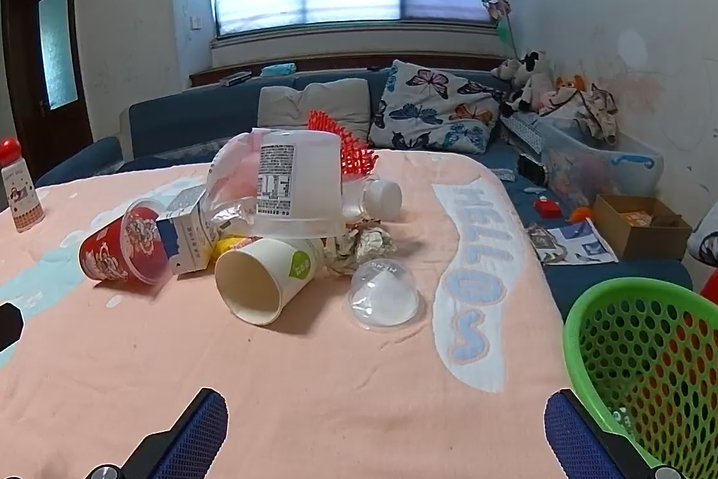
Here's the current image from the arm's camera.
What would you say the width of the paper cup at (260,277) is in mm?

roughly 56 millimetres

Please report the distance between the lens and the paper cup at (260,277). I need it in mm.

roughly 307 millimetres

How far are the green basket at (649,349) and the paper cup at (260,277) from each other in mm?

roughly 437 millimetres

